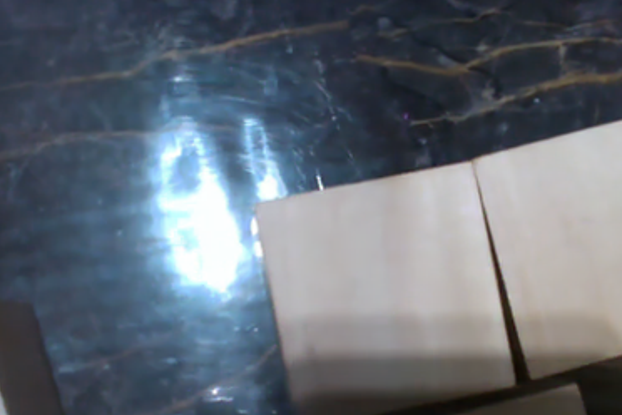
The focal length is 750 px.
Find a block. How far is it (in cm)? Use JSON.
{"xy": [375, 246], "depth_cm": 19.4}
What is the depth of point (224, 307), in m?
0.248
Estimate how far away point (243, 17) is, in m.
0.250
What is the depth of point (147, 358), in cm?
24.5
